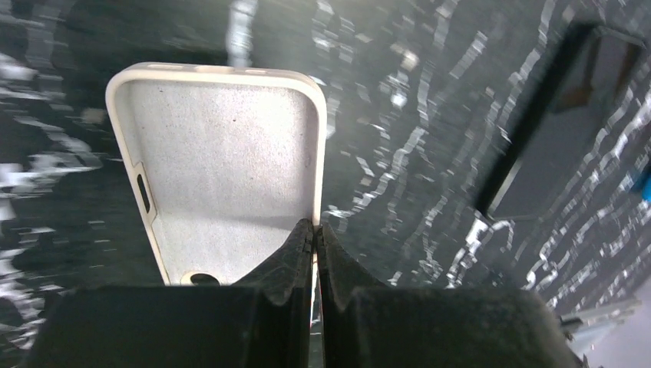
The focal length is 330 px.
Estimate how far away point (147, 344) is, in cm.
3.0
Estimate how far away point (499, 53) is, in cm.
19.8
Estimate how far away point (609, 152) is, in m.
0.306
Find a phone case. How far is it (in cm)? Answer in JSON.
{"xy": [220, 126], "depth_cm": 12.7}
